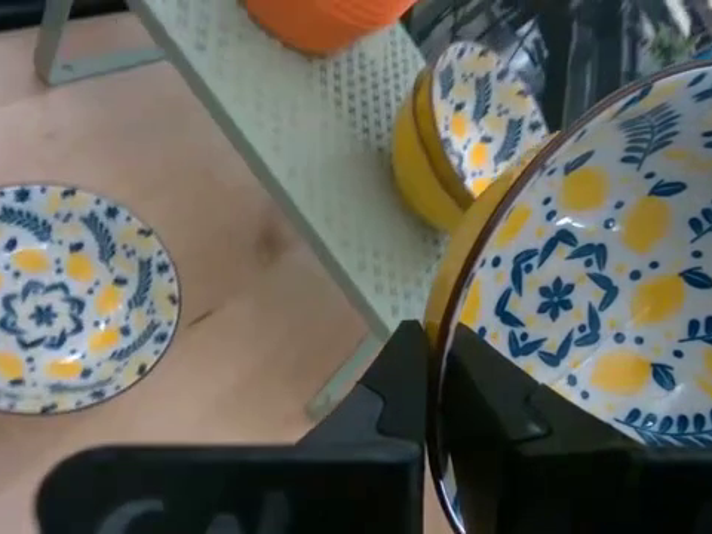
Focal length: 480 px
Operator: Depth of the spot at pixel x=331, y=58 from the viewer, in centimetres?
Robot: ~32.7 cm
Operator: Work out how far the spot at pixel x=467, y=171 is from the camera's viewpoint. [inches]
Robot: ~12.3 in
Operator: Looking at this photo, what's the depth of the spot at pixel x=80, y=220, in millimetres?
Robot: ~284 mm
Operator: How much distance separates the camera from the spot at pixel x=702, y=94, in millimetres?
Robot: ~108 mm
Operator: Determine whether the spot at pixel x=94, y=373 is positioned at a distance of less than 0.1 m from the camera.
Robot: no
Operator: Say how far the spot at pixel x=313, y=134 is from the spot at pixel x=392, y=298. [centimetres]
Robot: ~11.0 cm
